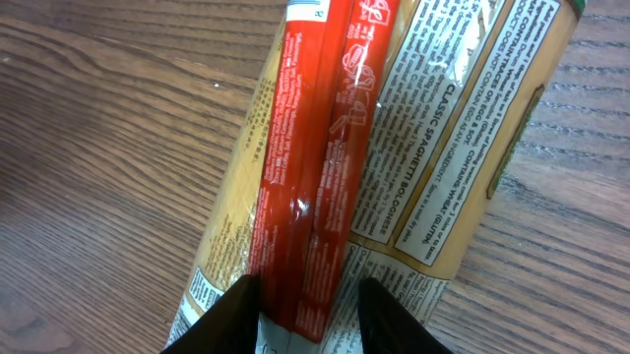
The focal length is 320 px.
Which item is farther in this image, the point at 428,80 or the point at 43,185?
the point at 43,185

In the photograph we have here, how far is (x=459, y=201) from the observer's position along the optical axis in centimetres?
8.7

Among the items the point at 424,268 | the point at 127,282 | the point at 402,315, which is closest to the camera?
the point at 402,315

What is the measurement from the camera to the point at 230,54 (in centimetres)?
13.8

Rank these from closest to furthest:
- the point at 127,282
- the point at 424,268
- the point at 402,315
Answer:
the point at 402,315
the point at 424,268
the point at 127,282

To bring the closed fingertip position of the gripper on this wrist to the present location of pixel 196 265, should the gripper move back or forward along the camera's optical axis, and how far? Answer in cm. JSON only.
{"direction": "forward", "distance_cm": 2.4}

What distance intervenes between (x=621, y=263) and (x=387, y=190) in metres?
0.081

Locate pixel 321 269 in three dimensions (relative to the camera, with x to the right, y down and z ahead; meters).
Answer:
(0.003, 0.026, 0.086)

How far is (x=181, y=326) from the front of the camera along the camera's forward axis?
0.391 feet

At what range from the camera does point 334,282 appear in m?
0.088

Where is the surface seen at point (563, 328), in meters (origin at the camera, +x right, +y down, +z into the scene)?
(0.083, 0.051, 0.104)

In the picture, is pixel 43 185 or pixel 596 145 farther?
pixel 43 185

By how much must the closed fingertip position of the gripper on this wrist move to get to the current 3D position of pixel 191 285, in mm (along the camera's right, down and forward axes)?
(-45, 6, 24)

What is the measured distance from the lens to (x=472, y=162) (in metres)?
0.084

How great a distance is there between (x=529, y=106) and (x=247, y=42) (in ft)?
0.350

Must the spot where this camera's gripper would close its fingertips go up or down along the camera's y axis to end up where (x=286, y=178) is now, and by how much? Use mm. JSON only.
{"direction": "up", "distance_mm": 34}

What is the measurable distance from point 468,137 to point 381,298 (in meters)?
0.047

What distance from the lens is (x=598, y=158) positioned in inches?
3.92

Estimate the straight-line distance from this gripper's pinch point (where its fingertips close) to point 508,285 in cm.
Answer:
6.9

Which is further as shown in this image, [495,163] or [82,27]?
[82,27]

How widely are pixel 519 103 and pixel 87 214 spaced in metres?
0.199

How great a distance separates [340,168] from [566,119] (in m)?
0.079

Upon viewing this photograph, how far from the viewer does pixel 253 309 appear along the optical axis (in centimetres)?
8.9

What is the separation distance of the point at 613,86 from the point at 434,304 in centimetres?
8.7

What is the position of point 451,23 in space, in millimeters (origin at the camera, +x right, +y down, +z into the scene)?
(34, -37, 78)

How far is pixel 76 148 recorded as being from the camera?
0.556 ft

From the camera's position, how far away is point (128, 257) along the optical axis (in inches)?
6.34
